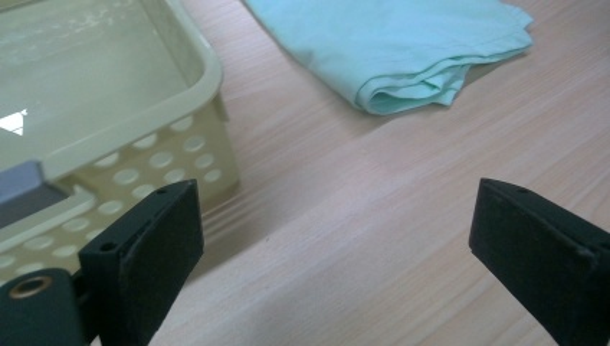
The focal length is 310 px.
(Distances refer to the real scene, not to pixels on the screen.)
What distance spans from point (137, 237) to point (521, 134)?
0.224 metres

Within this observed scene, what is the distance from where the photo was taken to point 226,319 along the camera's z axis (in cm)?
15.1

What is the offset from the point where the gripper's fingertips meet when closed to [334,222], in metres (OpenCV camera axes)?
(0.007, 0.020, 0.060)

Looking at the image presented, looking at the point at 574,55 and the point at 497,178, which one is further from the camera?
the point at 574,55

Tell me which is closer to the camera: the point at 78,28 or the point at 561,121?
the point at 561,121

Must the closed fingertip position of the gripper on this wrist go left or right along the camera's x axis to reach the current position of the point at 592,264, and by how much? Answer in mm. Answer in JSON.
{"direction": "right", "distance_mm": 43}

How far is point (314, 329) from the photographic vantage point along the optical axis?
0.148m

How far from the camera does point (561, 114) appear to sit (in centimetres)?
20.8

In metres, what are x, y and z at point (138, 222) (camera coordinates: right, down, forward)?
(-0.037, 0.011, 0.069)

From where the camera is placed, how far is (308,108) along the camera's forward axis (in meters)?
0.214

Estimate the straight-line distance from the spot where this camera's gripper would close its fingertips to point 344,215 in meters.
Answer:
0.065

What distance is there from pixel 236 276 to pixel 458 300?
0.111 metres

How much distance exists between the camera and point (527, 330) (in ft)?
0.478

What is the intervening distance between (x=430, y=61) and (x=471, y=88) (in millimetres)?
40

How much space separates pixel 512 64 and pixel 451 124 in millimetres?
81

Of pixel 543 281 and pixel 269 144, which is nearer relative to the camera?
pixel 543 281

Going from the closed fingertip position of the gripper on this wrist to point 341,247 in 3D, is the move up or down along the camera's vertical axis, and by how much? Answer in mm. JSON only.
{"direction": "down", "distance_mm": 32}

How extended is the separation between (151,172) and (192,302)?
0.068m

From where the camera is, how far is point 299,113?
0.695 ft

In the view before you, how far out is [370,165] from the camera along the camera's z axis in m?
0.191

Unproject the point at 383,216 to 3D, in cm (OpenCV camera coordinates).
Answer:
(4.4, 2.4, 17.5)

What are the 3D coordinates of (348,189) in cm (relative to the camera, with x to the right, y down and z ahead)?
(2.6, 1.0, 18.4)

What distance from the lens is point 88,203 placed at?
0.124m

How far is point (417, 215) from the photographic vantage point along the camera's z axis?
17.5 centimetres

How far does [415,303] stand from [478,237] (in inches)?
3.01

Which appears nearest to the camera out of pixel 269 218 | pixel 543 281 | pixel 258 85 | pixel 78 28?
pixel 543 281

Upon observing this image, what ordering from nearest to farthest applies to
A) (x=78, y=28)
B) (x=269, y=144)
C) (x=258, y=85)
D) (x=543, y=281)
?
(x=543, y=281) → (x=269, y=144) → (x=258, y=85) → (x=78, y=28)
